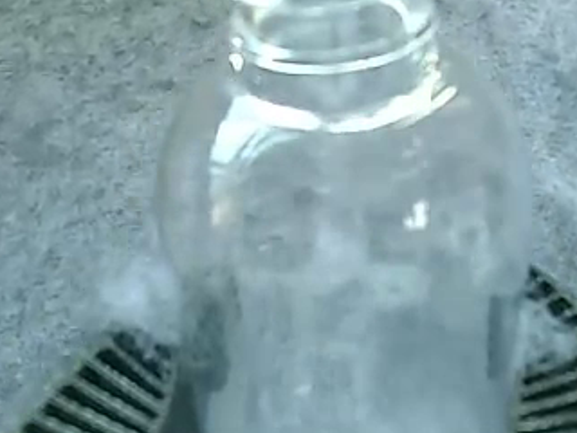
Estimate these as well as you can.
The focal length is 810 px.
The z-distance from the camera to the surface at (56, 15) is 279 millimetres.
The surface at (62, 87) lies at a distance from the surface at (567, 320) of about 195 millimetres.
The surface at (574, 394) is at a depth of 94 millimetres.
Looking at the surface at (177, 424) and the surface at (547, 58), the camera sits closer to the surface at (177, 424).
